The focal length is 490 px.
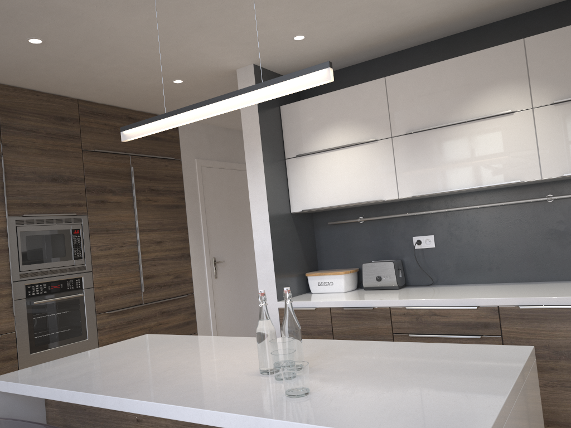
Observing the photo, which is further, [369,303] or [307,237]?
[307,237]

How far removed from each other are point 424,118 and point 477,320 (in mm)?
1248

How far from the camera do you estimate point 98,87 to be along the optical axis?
360 cm

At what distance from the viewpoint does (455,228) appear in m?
3.28

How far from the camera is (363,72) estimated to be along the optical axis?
363 centimetres

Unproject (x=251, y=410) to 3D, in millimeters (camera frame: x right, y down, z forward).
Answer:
(-86, 502, 1262)

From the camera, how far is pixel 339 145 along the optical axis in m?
3.39

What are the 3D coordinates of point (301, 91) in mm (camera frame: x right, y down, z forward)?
(126, -970, 3919)

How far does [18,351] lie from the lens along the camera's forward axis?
3.21 metres

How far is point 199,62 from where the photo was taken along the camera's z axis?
3.31 m

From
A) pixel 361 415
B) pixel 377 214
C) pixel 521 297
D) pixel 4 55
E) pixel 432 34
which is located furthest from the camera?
pixel 377 214

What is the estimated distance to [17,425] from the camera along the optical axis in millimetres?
1862

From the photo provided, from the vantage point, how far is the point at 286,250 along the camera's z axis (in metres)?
3.51

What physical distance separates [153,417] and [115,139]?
284 cm

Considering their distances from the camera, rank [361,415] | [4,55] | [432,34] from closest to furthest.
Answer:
1. [361,415]
2. [4,55]
3. [432,34]

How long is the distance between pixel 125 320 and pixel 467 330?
2.59m

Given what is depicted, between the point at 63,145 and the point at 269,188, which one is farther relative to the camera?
the point at 63,145

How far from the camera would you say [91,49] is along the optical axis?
292 centimetres

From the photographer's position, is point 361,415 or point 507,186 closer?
point 361,415

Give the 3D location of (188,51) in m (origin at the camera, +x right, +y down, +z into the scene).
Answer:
(-0.61, -1.02, 3.10)

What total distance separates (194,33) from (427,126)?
150 cm

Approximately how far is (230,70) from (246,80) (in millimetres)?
152

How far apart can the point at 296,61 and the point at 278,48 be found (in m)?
0.29
